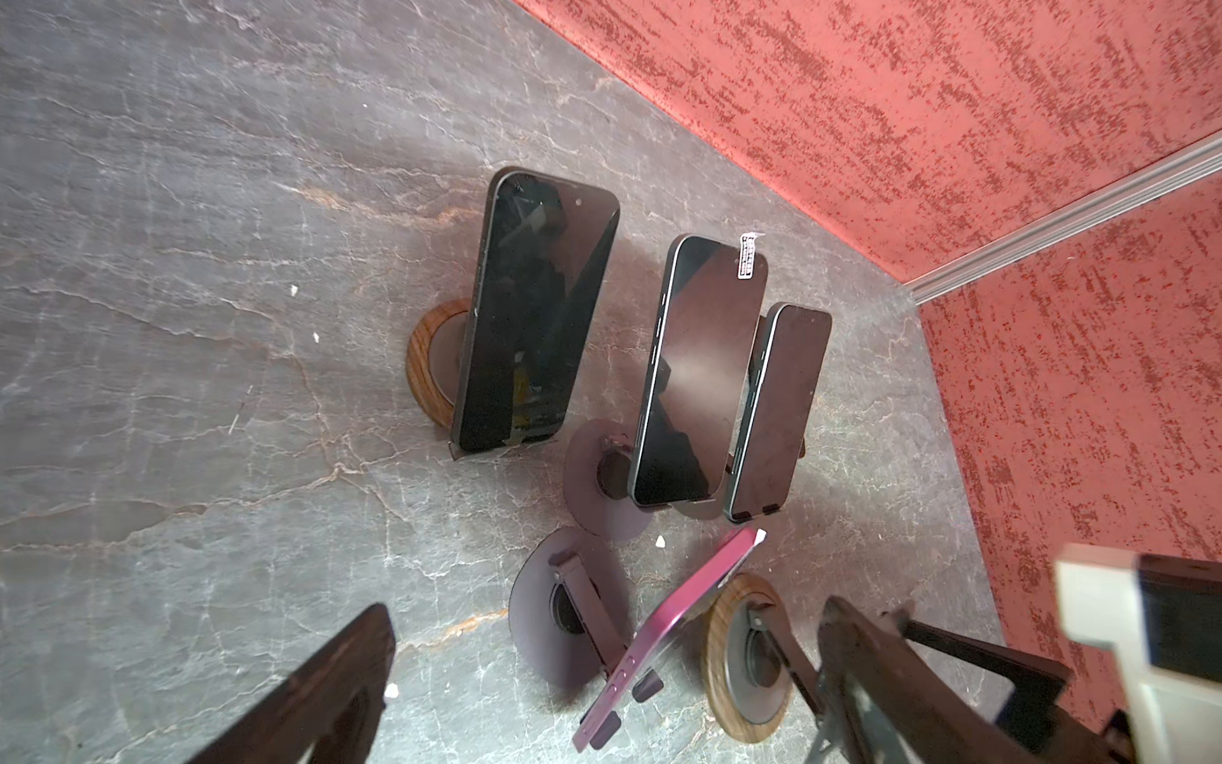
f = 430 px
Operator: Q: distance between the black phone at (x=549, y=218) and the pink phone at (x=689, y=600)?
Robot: It comes to 165 mm.
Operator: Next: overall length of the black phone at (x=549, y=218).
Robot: Estimated 143 mm.
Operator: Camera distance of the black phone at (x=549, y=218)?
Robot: Estimated at 205 mm.
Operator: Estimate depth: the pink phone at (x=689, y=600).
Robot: 157 mm from the camera.
